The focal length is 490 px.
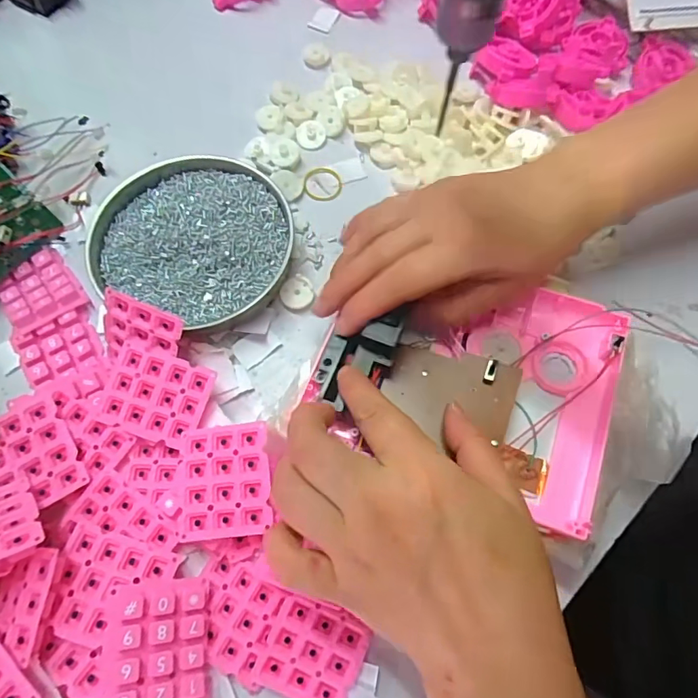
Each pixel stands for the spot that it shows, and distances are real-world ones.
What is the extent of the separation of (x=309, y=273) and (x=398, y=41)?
0.24 metres

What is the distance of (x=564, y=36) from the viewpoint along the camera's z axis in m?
0.41

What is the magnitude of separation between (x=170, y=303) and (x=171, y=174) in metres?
0.10

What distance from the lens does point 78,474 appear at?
0.904 feet

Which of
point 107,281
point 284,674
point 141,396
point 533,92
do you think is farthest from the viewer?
point 533,92

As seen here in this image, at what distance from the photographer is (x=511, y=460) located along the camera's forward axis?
0.27 meters

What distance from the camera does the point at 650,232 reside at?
14.21 inches

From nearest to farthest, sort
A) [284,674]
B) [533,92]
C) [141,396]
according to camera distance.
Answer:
[284,674] → [141,396] → [533,92]

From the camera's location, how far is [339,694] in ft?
0.83

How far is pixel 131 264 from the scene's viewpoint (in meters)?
0.34

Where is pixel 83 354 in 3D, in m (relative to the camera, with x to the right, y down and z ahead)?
(-0.173, 0.004, 0.318)

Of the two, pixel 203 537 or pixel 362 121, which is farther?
pixel 362 121

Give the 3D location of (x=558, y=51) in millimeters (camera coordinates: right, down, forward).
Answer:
(177, -251, 414)

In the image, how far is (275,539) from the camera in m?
0.22

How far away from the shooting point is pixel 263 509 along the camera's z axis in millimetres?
264

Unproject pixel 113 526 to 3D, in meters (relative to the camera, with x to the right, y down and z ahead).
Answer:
(-0.130, 0.098, 0.270)

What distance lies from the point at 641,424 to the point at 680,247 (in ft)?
0.54

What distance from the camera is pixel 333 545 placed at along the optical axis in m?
0.20

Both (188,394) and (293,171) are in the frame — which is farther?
(293,171)

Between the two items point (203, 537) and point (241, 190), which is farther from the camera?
point (241, 190)

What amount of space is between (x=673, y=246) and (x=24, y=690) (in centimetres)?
46.5

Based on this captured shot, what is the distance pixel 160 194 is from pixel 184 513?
22.7 centimetres

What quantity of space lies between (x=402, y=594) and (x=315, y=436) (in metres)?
0.07
